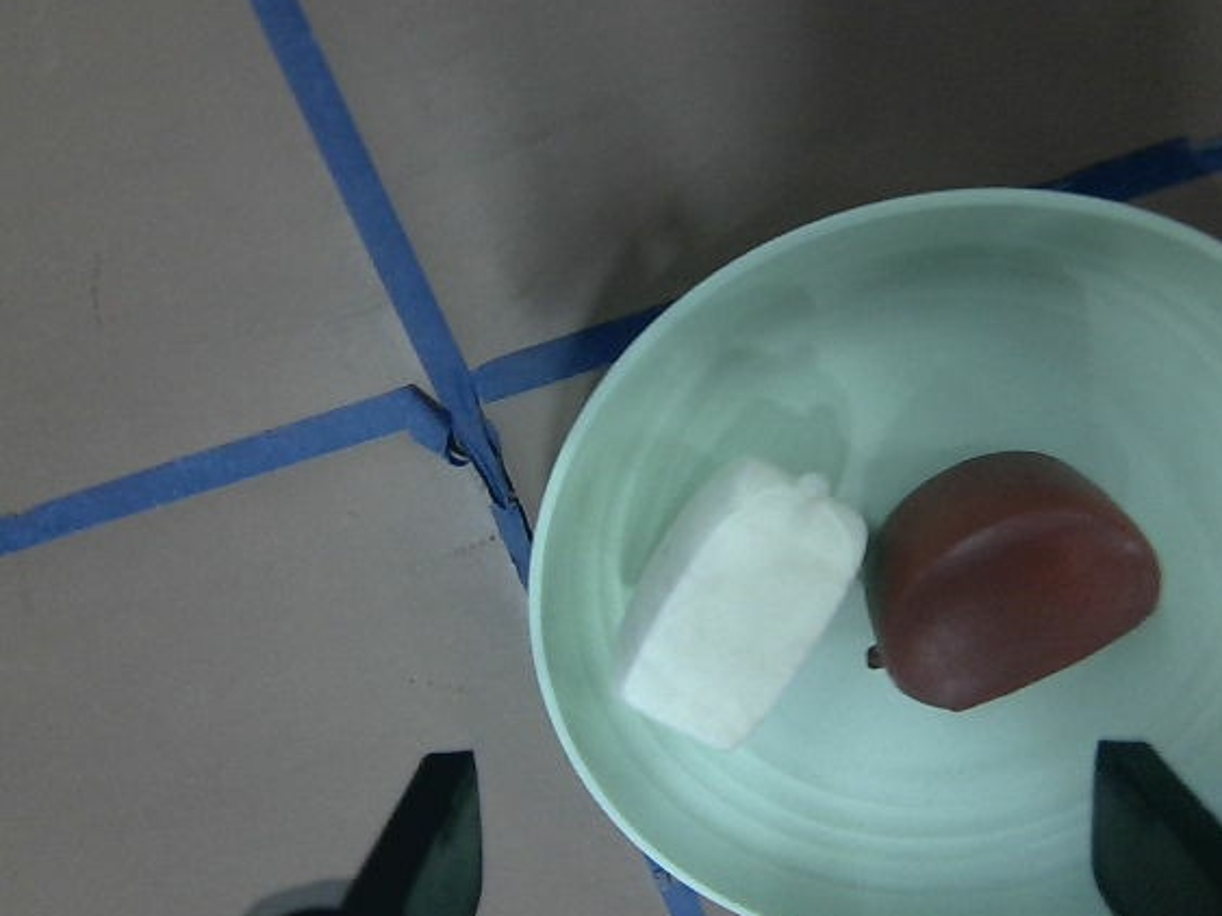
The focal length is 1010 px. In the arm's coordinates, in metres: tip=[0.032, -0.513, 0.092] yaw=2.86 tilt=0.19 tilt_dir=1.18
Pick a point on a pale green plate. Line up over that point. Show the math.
Pale green plate: pixel (899, 339)
Spot straight below the gripper: (766, 621)
Offset right in the picture ≈ 0.032 m
Offset up in the picture ≈ 0.050 m
Picture right, in the arm's axes = (cos(yaw), sin(yaw)) = (cos(2.86), sin(2.86)) = (-0.961, 0.278)
Picture up, in the arm's axes = (-sin(yaw), cos(yaw)) = (-0.278, -0.961)
Move = offset right × picture right + offset up × picture up = 0.032 × (-0.961, 0.278) + 0.050 × (-0.278, -0.961) = (-0.045, -0.039) m
Goal = tip + move = (0.032, -0.513) + (-0.045, -0.039) = (-0.013, -0.552) m
Distance to move = √((-0.045)² + (-0.039)²) = 0.060 m
Already lined up (within 0.02 m)? 0.060 ≥ 0.02, so no
